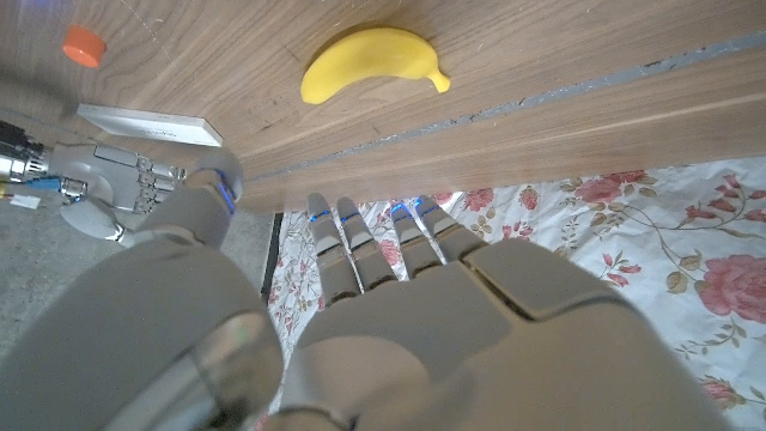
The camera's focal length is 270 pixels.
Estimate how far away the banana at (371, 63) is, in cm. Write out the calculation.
Physical span ≈ 12.9 cm
Opposite edges: (307, 69), (437, 57)
Apparent span = √((437 - 307)² + (69 - 57)²) = 131 px
Distance = focal length · physical span / apparent span = 270 · 12.9 / 131 = 26.6 cm
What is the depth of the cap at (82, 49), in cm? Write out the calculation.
Physical span ≈ 3.5 cm
Opposite edges: (77, 63), (90, 30)
Apparent span = √((90 - 77)² + (63 - 30)²) = 35 px
Distance = focal length · physical span / apparent span = 270 · 3.5 / 35 = 27.0 cm
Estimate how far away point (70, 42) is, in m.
0.270
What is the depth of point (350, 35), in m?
0.246
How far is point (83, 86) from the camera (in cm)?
36.8
